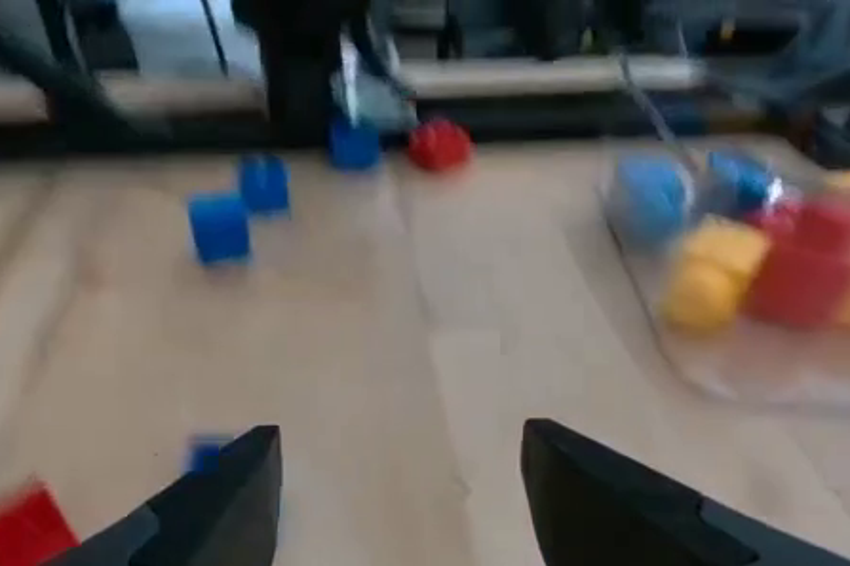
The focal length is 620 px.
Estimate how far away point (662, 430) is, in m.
0.258
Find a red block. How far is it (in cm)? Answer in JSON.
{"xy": [18, 532], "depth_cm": 20.5}
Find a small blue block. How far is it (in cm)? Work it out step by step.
Position in the image: (215, 209)
Opposite edges: (214, 193), (225, 261)
Apparent size = sqrt((225 - 214)^2 + (261 - 193)^2) = 69 px
Actual size ≈ 3.9 cm
Depth = focal length * actual size / apparent size = 620 * 3.9 / 69 = 35.0 cm
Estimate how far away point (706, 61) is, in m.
0.532
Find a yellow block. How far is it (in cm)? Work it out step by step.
Position in the image: (723, 249)
Opposite edges: (678, 259), (744, 292)
Apparent size = sqrt((744 - 678)^2 + (292 - 259)^2) = 74 px
Actual size ≈ 3.3 cm
Depth = focal length * actual size / apparent size = 620 * 3.3 / 74 = 27.6 cm
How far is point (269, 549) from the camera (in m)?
0.096
